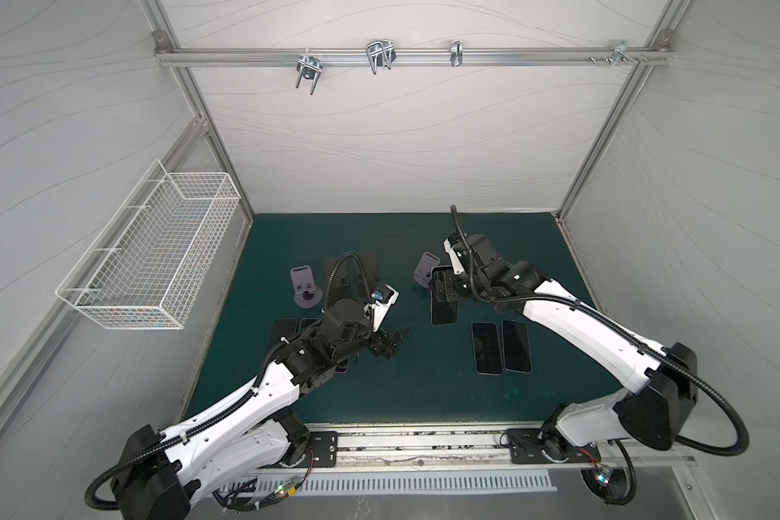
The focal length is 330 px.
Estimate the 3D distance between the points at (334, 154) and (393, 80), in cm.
30.6
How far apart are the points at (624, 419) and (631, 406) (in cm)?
3.9
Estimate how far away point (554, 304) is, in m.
0.512
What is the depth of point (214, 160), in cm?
103.7
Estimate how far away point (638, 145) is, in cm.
91.1
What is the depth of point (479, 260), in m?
0.586
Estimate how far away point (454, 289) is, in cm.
70.4
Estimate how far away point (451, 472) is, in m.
0.730
